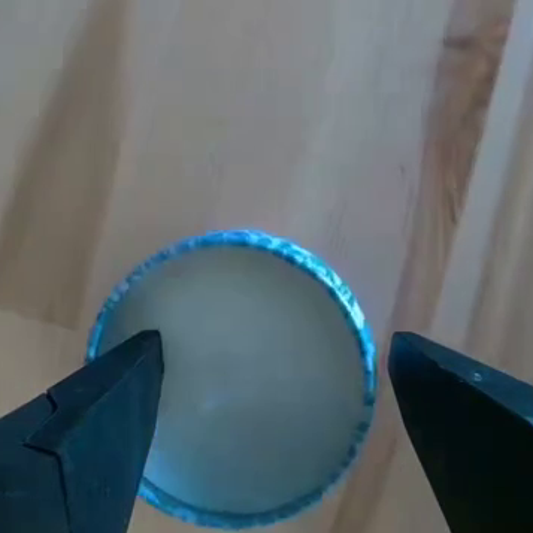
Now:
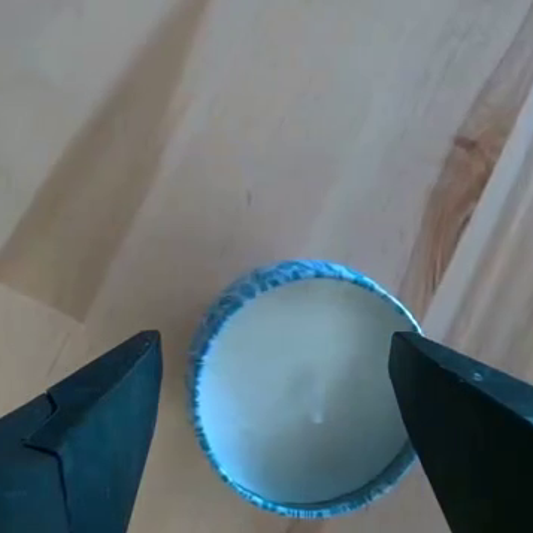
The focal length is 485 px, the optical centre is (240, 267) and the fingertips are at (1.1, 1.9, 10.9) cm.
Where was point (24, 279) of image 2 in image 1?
[11, 299]
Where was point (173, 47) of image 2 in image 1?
[107, 30]
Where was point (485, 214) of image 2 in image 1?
[502, 119]
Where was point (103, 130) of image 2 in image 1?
[55, 134]
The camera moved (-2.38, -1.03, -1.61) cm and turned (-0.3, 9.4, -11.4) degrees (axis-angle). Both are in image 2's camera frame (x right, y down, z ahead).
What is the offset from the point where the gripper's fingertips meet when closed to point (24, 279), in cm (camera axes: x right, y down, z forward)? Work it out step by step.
Match in image 1: (11, 299)
Lens distortion: small
Without the rotation = (11, 299) rotated by (0.3, -9.4, 11.4) degrees = (-97, 241)
Shift in x = -97 - 24 = -121 px
Pixels from centre = -97 - 240 = -337 px
Depth = (focal length × move right - pixels from centre × move ahead) / shift = (485 × (-2.38) - (-337) × (-1.61)) / (-121) = (-1154.3 - 542.57) / (-121) = -1696.87 / (-121) = 14.0 cm
Right of the camera = (x - centre x) × depth / focal length = (24 - 240) × 14.0 / 485 = -6.2 cm
Down from the camera = (y - centre y) × depth / focal length = (279 - 267) × 14.0 / 485 = 0.3 cm
From the fingertips = (right, down, depth) - fingertips = (-6.2, 0.3, 14.0) - (1.1, 1.9, 10.9) = (-7.3, -1.6, 3.1) cm
Would closing now pinch that exact spot? no
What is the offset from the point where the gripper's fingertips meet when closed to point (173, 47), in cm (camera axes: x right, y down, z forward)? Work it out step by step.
Match in image 1: (107, 30)
Lens distortion: small
Without the rotation = (107, 30) rotated by (0.3, -9.4, 11.4) degrees = (71, -17)
Shift in x = 71 - 173 = -102 px
Pixels from centre = 71 - 240 = -169 px
Depth = (focal length × move right - pixels from centre × move ahead) / shift = (485 × (-2.38) - (-169) × (-1.61)) / (-102) = (-1154.3 - 272.09) / (-102) = -1426.39 / (-102) = 14.0 cm
Right of the camera = (x - centre x) × depth / focal length = (173 - 240) × 14.0 / 485 = -1.9 cm
Down from the camera = (y - centre y) × depth / focal length = (47 - 267) × 14.0 / 485 = -6.4 cm
From the fingertips = (right, down, depth) - fingertips = (-1.9, -6.4, 14.0) - (1.1, 1.9, 10.9) = (-3.0, -8.3, 3.1) cm
Would closing now pinch that exact spot? no
